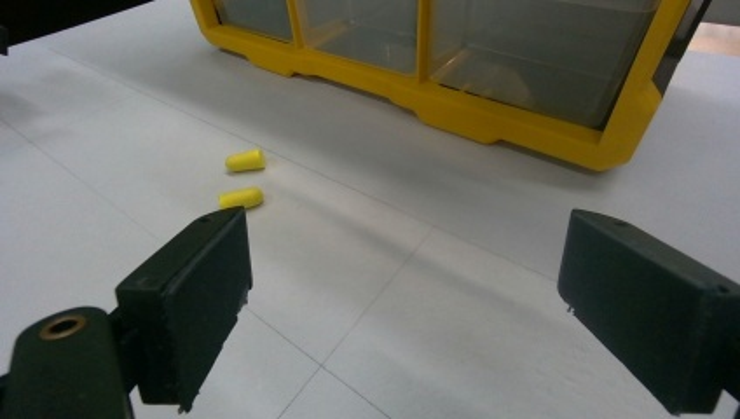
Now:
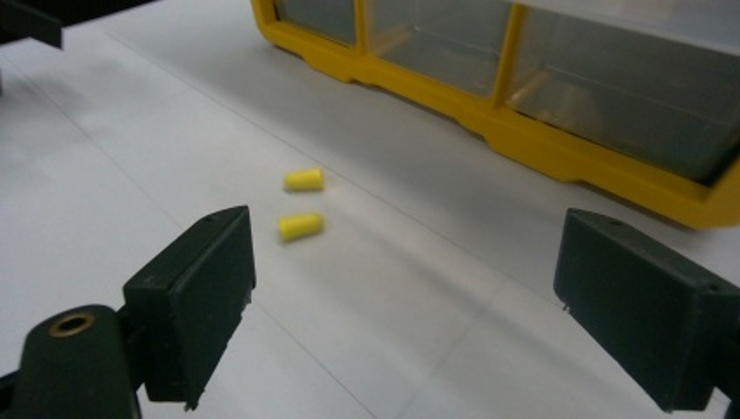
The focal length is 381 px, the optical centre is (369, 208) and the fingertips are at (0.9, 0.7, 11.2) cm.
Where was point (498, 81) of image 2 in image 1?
[418, 57]
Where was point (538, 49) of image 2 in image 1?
[457, 30]
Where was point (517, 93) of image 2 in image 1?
[440, 68]
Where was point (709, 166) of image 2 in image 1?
[603, 114]
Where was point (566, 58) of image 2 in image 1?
[486, 36]
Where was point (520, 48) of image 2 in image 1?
[436, 25]
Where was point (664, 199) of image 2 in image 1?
[568, 147]
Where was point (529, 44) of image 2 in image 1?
[445, 23]
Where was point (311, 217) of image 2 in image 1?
[252, 193]
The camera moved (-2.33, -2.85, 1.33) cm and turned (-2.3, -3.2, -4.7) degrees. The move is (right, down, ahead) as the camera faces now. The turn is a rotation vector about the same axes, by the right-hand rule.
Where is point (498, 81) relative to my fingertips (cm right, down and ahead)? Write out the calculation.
Match in image 1: (418, 57)
Lens distortion: small
Corrected for the turn = (418, 57) rotated by (2.3, 3.2, 4.7) degrees = (454, 43)
Disparity in x = 454 - 498 = -44 px
Pixels from centre = 454 - 369 = 85 px
Depth = (focal length × move right - pixels from centre × move ahead) / disparity = (381 × (-2.33) - 85 × 1.33) / (-44) = (-887.73 - 113.05) / (-44) = -1000.78 / (-44) = 22.7 cm
Right of the camera = (x - centre x) × depth / focal length = (498 - 369) × 22.7 / 381 = 7.7 cm
Down from the camera = (y - centre y) × depth / focal length = (81 - 208) × 22.7 / 381 = -7.6 cm
Offset = (right, down, depth) - fingertips = (7.7, -7.6, 22.7) - (0.9, 0.7, 11.2) = (6.8, -8.3, 11.5) cm
Is that point where the fingertips would close? no
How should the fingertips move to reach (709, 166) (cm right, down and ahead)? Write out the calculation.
Match in image 1: (603, 114)
Lens distortion: small
Corrected for the turn = (603, 114) rotated by (2.3, 3.2, 4.7) degrees = (644, 115)
Disparity in x = 644 - 709 = -65 px
Pixels from centre = 644 - 369 = 275 px
Depth = (focal length × move right - pixels from centre × move ahead) / disparity = (381 × (-2.33) - 275 × 1.33) / (-65) = (-887.73 - 365.75) / (-65) = -1253.48 / (-65) = 19.3 cm
Right of the camera ≈ 17.4 cm
Down from the camera ≈ -2.2 cm
Offset = (right, down, depth) - fingertips = (17.4, -2.2, 19.3) - (0.9, 0.7, 11.2) = (16.5, -2.9, 8.1) cm
Is that point where the fingertips would close? no
